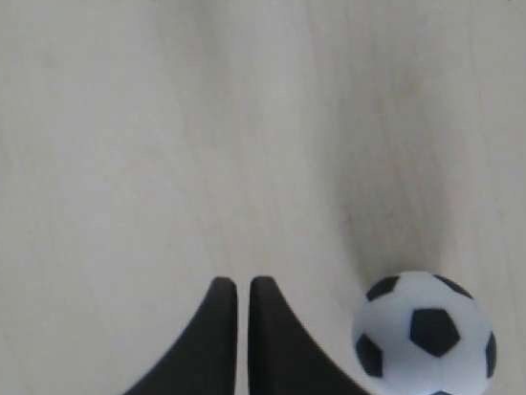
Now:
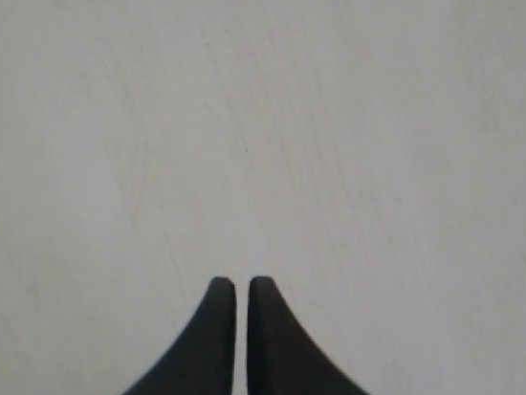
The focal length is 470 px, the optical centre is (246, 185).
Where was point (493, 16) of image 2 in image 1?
out of view
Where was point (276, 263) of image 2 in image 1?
out of view
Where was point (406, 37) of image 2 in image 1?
out of view
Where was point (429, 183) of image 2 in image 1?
out of view
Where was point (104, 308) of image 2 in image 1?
out of view
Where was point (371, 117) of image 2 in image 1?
out of view
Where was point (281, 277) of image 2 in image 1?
out of view
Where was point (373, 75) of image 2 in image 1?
out of view
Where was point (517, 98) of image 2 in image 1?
out of view
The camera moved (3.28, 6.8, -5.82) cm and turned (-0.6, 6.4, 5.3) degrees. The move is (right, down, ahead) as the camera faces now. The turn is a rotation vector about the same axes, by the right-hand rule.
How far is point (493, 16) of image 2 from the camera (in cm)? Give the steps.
Same point in image 1: out of view, so can't triangulate
Depth by eye ≈ 19.9 cm
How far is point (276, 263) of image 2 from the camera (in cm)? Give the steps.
Same point in image 1: out of view, so can't triangulate
Depth by eye ≈ 21.8 cm
